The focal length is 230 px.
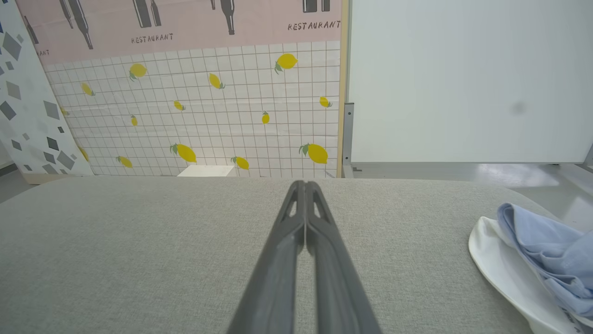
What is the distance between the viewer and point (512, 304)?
0.678 ft

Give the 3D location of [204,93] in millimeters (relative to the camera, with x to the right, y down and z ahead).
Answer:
(-364, -282, 888)

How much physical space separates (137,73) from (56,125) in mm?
575

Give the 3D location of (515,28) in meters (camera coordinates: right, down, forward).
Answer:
(0.799, -0.504, 0.800)

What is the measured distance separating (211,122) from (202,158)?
0.182 m

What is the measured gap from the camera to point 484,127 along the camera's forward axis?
97.4 centimetres

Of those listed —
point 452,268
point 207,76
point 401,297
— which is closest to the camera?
point 401,297

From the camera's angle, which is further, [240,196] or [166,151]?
[166,151]

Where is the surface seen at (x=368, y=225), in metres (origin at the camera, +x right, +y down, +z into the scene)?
(0.098, 0.082, 0.317)

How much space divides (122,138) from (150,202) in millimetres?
857

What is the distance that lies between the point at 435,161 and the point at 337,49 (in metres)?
0.705

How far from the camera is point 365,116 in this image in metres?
1.016

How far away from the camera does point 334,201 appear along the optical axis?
14.76 inches

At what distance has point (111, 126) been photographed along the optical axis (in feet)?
3.307

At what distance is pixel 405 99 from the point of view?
0.961 meters

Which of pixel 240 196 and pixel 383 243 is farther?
pixel 240 196

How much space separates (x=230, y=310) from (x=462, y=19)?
3.661 ft

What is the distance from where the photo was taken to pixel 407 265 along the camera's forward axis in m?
0.254

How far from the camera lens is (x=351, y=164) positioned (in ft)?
3.709

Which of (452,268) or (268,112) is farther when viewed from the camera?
(268,112)

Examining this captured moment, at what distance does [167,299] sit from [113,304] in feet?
0.187

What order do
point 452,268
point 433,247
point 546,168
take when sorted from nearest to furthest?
point 452,268, point 433,247, point 546,168

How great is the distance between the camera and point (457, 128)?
99.1 centimetres
